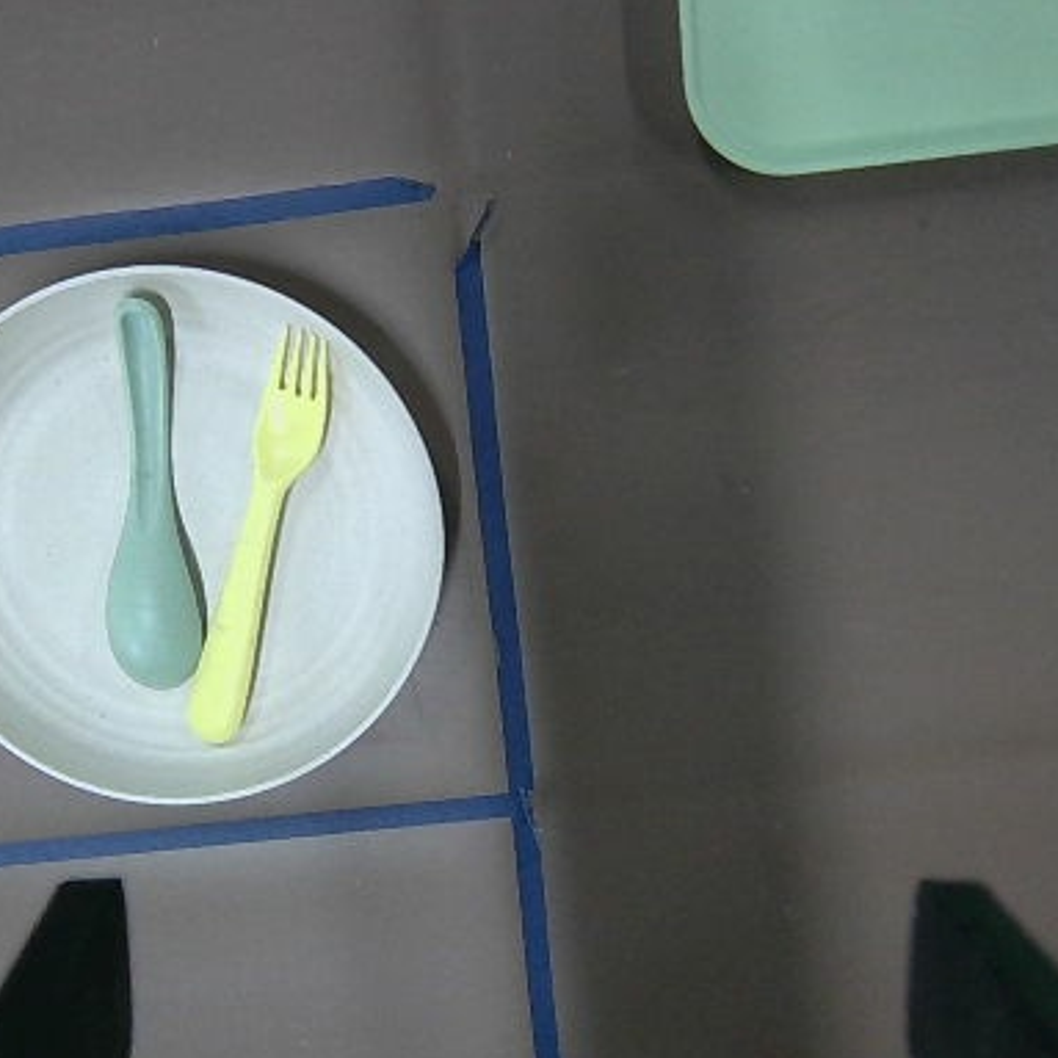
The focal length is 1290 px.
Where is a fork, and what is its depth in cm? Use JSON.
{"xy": [296, 399], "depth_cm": 46.8}
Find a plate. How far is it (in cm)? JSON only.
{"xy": [12, 457], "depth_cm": 48.4}
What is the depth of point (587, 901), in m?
0.524
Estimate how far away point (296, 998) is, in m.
0.540
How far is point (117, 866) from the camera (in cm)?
52.9
